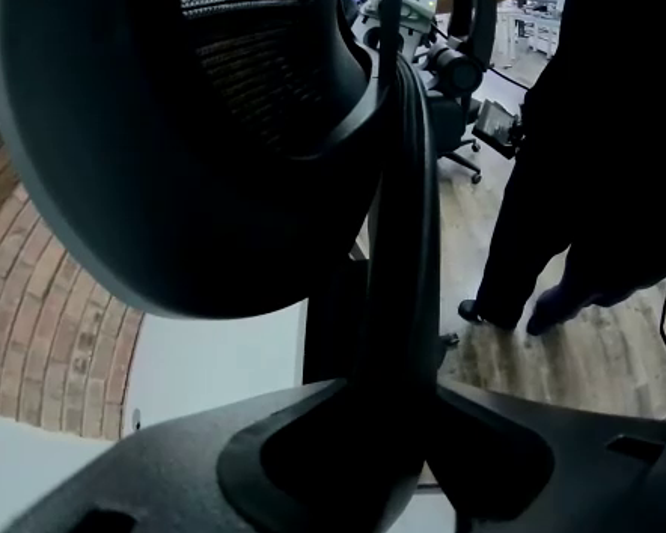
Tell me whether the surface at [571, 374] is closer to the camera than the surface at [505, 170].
yes

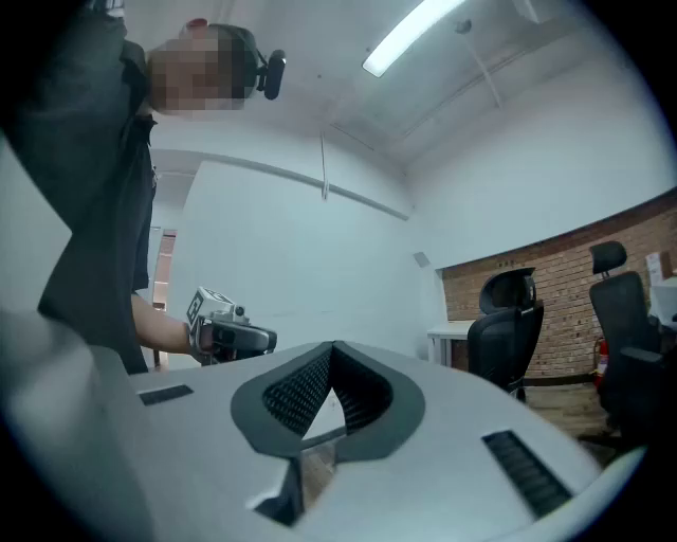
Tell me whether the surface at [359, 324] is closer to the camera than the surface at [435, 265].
yes

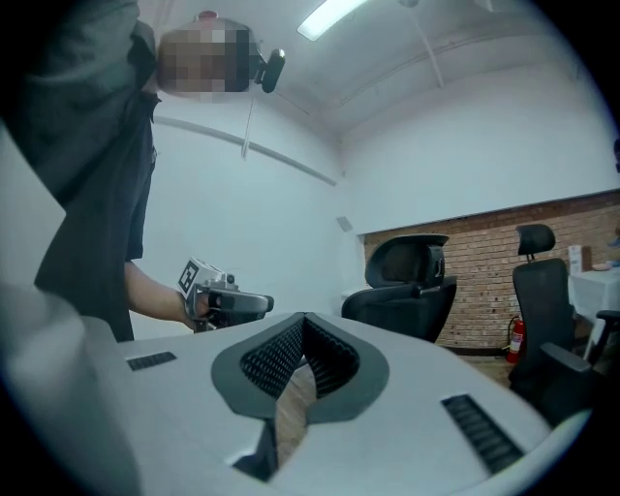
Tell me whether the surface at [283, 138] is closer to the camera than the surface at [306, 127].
yes

